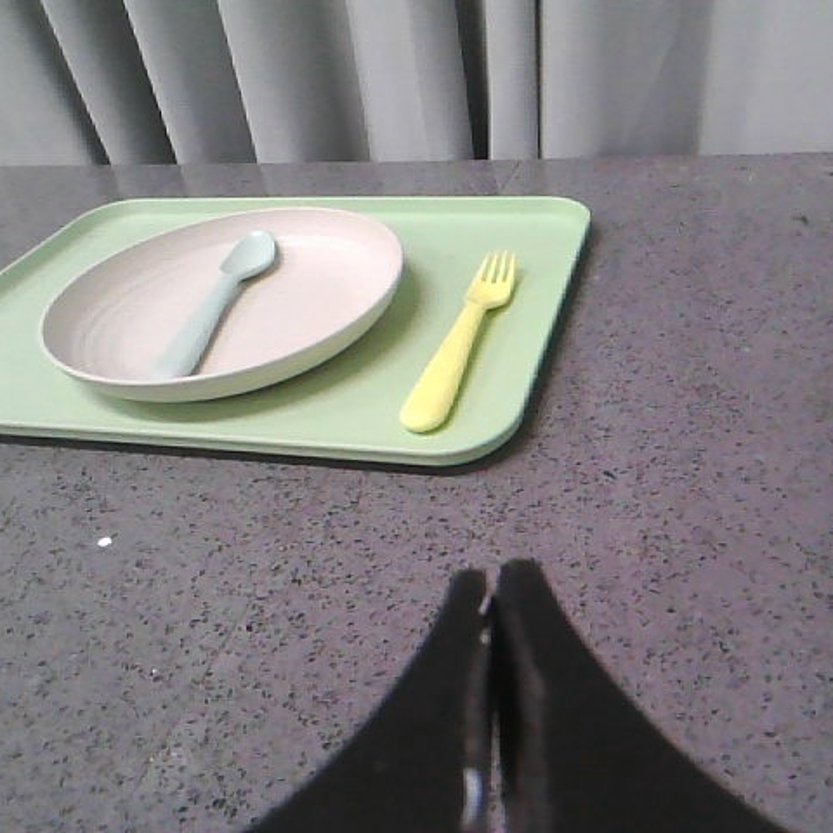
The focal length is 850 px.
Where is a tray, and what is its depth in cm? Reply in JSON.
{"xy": [335, 412], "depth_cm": 41.5}
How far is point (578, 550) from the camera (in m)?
0.323
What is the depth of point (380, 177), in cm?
67.3
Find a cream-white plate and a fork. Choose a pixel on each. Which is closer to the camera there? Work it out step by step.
Cream-white plate: at (108, 325), depth ≈ 49.0 cm
Fork: at (424, 412), depth ≈ 39.3 cm
Comparison: 39.3 < 49.0
Answer: fork
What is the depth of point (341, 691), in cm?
28.5
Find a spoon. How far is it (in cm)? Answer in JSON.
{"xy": [250, 255], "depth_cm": 54.2}
